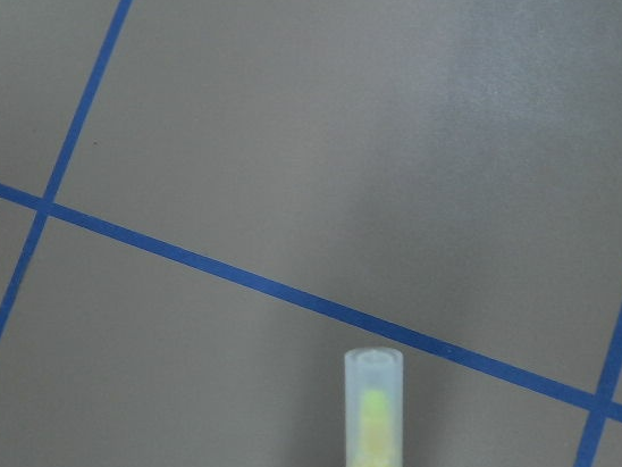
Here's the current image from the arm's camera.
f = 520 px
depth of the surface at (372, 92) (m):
0.359
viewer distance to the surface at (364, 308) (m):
0.342
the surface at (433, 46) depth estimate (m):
0.354
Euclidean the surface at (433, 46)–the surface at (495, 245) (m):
0.142
